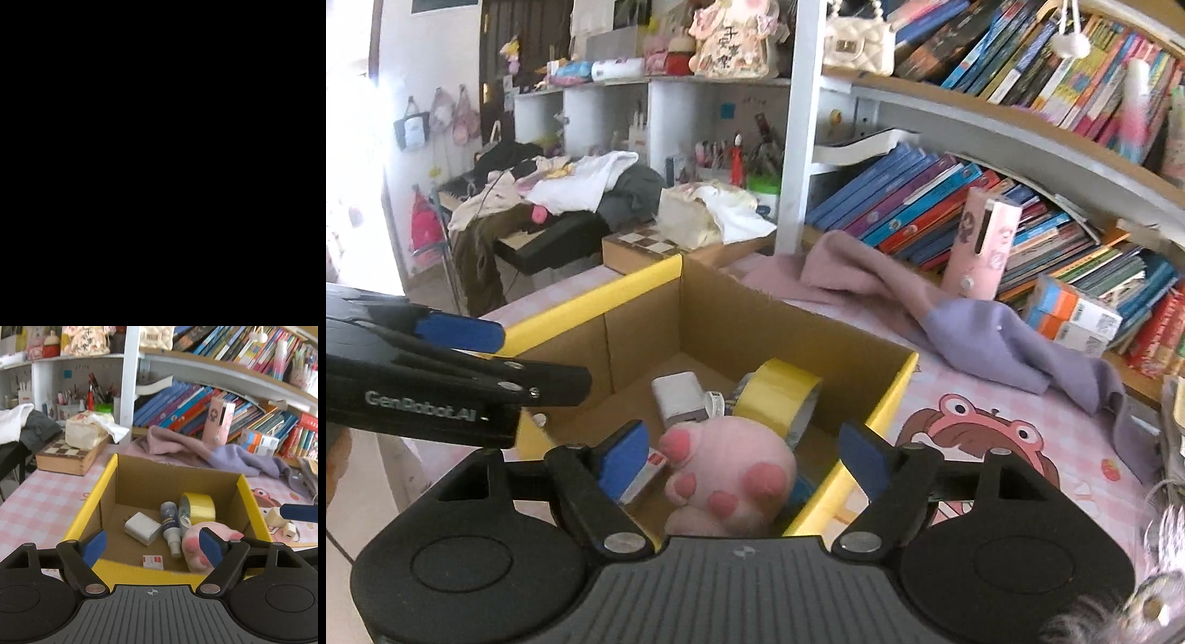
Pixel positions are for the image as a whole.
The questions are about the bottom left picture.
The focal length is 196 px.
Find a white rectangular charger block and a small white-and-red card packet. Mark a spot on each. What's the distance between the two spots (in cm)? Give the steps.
White rectangular charger block: pixel (142, 532), depth: about 31.4 cm
Small white-and-red card packet: pixel (153, 562), depth: about 28.1 cm
Difference across the image: about 4.4 cm
Depth difference = 31.4 - 28.1 = 3.3 cm
Straight-line distance = sqrt(difference across the image^2 + depth difference^2) = sqrt(4.4^2 + 3.3^2) = 5.5 cm
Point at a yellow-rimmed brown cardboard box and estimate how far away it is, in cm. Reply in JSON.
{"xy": [242, 484], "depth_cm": 31.6}
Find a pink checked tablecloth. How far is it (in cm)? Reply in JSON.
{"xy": [48, 497], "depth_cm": 38.8}
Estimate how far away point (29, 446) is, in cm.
54.3
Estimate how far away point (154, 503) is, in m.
0.383
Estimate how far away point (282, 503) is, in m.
0.472
